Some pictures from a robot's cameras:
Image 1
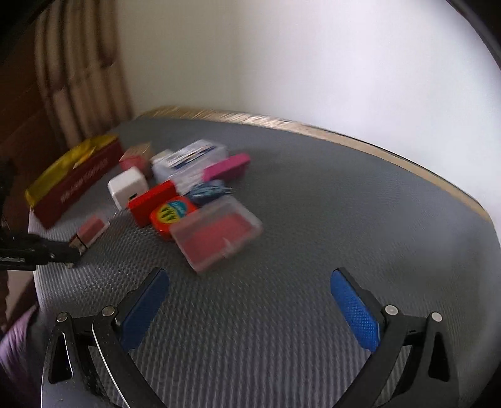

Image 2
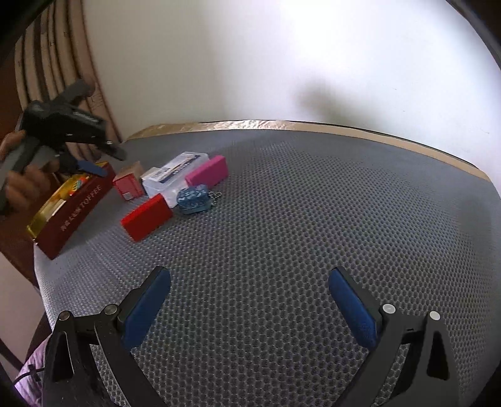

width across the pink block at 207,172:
1.2 inches
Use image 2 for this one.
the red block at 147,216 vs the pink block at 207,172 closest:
the red block
